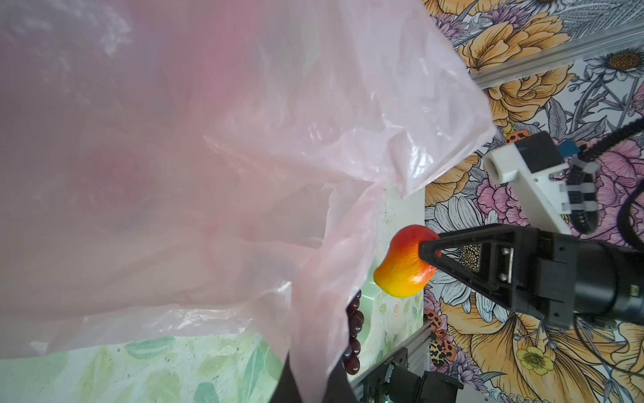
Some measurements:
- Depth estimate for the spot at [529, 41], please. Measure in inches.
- 23.2 inches
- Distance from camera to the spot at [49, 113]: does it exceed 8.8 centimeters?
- Yes
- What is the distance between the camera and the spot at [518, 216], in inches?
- 25.1 inches
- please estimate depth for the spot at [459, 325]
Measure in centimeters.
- 69.5 centimeters
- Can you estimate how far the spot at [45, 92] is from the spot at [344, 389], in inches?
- 9.7 inches
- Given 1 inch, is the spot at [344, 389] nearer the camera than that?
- No
